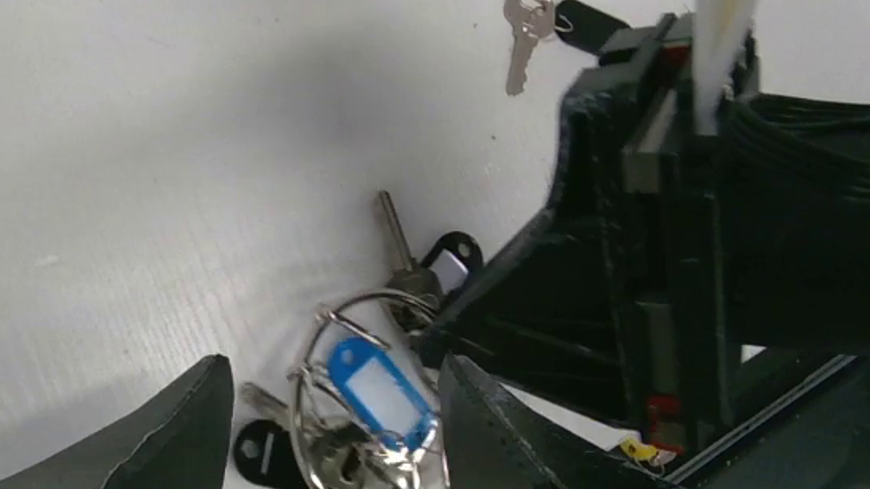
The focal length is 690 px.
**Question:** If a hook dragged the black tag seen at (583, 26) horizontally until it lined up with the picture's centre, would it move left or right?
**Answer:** Left.

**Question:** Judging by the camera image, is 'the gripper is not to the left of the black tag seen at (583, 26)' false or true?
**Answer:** False.

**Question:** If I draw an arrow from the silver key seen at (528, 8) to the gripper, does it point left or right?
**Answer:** Left.

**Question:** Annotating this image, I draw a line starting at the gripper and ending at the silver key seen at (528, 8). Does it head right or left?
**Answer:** Right.

